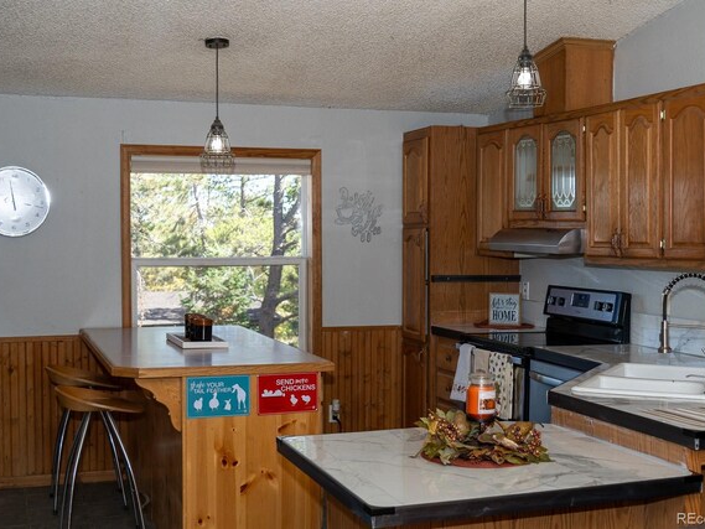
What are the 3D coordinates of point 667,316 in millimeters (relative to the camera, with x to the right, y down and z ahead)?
(1493, 247, 4499)

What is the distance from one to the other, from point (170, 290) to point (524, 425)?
3.81 meters

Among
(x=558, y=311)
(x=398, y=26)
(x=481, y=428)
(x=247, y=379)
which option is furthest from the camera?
(x=558, y=311)

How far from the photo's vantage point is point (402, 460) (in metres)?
2.57

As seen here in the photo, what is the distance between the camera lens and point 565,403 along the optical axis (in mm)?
3104

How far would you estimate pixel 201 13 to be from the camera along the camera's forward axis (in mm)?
4338

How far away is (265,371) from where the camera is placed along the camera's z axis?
157 inches

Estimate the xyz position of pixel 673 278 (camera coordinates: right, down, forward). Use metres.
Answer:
(1.59, 0.07, 4.69)

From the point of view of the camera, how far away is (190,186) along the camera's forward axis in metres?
6.10

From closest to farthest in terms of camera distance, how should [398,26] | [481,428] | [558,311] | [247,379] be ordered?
[481,428], [247,379], [398,26], [558,311]

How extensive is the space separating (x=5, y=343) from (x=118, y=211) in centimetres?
103

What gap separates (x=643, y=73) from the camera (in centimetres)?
489

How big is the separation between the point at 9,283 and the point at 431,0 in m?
3.06

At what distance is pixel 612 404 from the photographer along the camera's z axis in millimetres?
2915

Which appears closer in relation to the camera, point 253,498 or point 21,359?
point 253,498

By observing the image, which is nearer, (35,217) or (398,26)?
(398,26)

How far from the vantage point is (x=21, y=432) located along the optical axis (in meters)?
5.72

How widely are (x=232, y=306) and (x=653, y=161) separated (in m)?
3.00

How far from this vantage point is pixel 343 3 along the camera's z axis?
171 inches

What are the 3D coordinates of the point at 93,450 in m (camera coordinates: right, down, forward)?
(-1.60, 1.14, 5.87)

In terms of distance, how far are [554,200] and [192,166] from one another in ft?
7.62

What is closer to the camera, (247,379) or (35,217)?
(247,379)

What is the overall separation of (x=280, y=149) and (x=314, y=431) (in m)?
2.55
